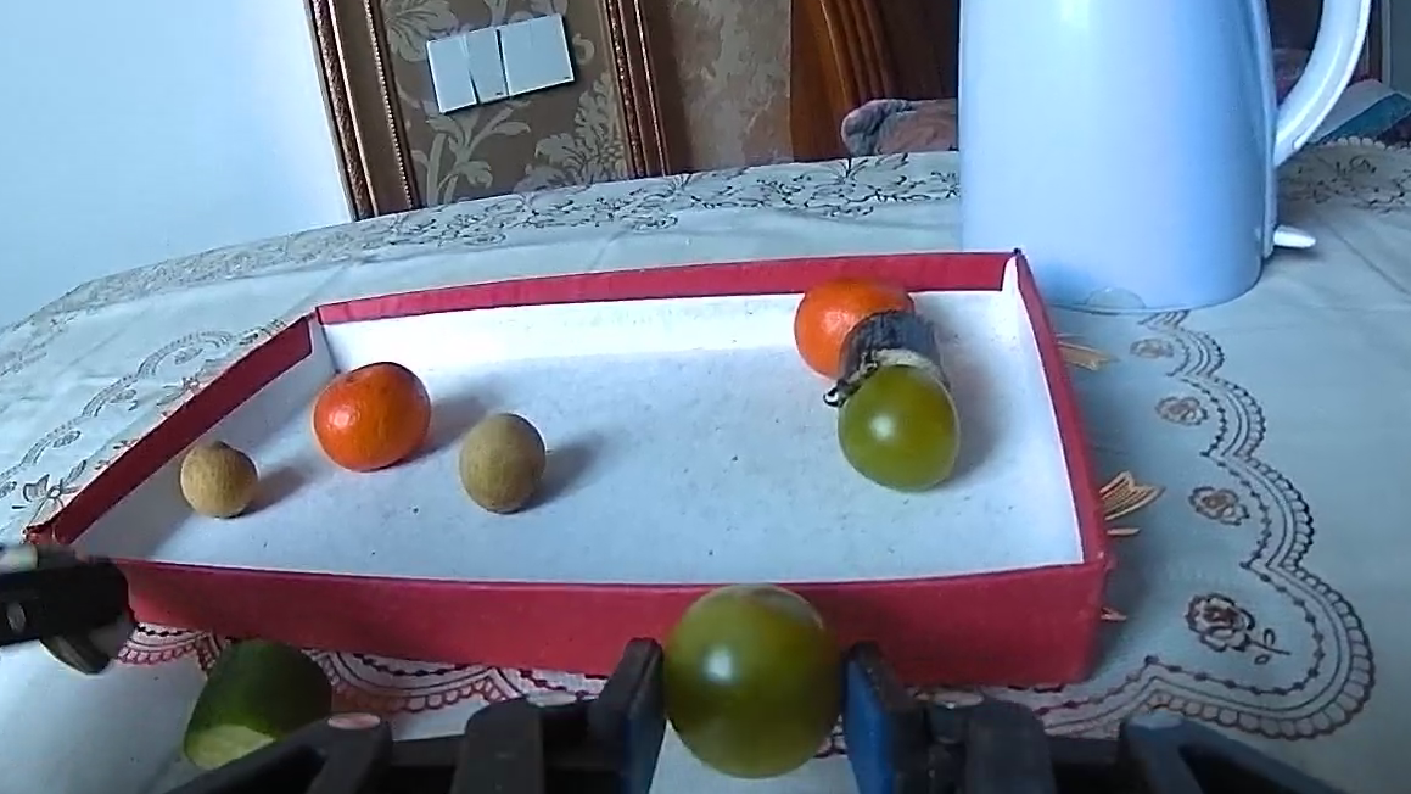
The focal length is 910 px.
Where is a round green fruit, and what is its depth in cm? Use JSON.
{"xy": [752, 680], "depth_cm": 12.5}
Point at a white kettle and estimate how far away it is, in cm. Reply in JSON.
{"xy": [1121, 71], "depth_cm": 32.4}
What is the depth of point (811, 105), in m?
1.22
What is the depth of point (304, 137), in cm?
91.6
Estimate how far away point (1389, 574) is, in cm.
19.2
